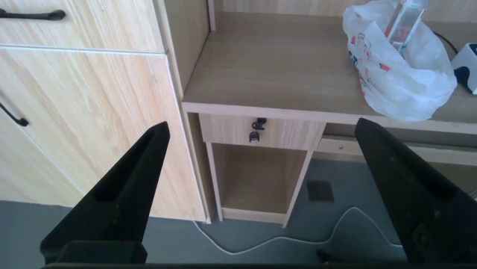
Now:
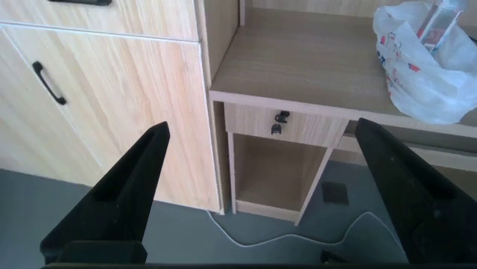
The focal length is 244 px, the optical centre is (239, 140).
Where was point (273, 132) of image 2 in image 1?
[251, 140]
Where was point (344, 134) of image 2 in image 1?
[323, 137]
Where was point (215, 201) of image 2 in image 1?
[200, 211]
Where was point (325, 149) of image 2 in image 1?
[305, 152]
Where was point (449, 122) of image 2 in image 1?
[421, 118]
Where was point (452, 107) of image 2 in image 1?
[423, 105]
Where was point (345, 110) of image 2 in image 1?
[321, 114]
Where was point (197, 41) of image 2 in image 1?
[163, 52]
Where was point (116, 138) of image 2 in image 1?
[89, 157]
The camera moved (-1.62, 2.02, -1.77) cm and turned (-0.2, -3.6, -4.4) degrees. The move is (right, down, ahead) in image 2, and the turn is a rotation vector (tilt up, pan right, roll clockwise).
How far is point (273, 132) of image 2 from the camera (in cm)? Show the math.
Same point in image 1: (251, 140)
Lens distortion: small
Corrected for the turn = (251, 140) rotated by (0.2, 3.6, 4.4) degrees = (266, 141)
Shift in y = 141 - 132 = 9 px, too small to triangulate
Depth ≈ 57.5 cm
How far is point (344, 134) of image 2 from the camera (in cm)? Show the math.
Same point in image 1: (323, 137)
Lens distortion: small
Corrected for the turn = (323, 137) rotated by (0.2, 3.6, 4.4) degrees = (341, 143)
Shift in y = 143 - 134 = 9 px, too small to triangulate
Depth ≈ 57.3 cm
